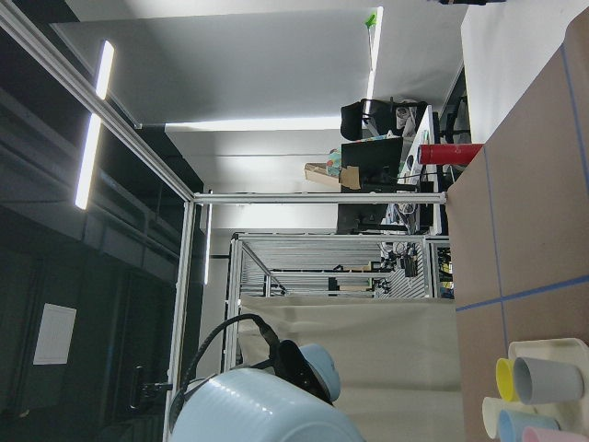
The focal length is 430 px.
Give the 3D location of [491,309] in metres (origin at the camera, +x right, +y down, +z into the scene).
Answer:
(0.491, 0.226, 1.063)

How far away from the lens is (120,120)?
101.0cm

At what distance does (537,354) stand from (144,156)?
102.8cm

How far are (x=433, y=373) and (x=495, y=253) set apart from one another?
3.350 feet

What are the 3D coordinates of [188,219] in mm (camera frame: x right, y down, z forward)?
(-380, 0, 1506)

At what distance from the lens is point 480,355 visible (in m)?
1.14

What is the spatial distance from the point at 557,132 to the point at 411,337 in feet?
4.42

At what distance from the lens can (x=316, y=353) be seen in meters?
0.45

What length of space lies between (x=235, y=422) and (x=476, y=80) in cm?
154.0

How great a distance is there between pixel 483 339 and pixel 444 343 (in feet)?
2.67

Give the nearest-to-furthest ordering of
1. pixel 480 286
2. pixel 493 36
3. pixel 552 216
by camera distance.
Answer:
pixel 552 216, pixel 480 286, pixel 493 36

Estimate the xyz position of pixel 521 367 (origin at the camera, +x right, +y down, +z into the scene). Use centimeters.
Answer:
(38.2, 25.1, 71.8)

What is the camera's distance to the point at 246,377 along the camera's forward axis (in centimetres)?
25.1

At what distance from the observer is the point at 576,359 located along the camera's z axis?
0.68 m

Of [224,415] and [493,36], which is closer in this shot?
[224,415]

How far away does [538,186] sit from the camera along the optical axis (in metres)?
0.81

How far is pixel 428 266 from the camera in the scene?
6.638 feet

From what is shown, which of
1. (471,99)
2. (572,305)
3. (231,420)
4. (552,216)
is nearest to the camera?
(231,420)

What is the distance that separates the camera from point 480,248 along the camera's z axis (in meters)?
1.14

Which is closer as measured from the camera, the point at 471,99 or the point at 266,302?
the point at 471,99

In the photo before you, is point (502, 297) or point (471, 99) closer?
point (502, 297)

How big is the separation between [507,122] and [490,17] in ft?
1.89

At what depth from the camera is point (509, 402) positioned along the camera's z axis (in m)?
0.83
